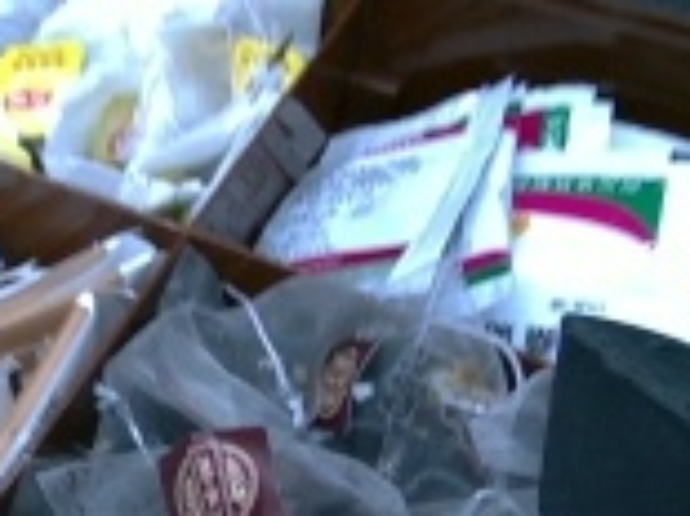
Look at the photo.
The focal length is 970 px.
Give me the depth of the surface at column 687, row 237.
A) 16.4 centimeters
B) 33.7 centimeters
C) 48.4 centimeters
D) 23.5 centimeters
D
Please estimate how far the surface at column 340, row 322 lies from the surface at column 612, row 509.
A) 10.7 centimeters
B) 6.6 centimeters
A
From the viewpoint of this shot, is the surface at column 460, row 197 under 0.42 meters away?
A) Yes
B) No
A
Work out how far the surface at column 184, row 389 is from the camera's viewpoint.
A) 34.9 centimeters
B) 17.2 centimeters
B
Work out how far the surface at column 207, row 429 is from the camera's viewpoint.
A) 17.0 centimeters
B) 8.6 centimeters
A
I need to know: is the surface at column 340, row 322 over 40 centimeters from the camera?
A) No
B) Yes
A
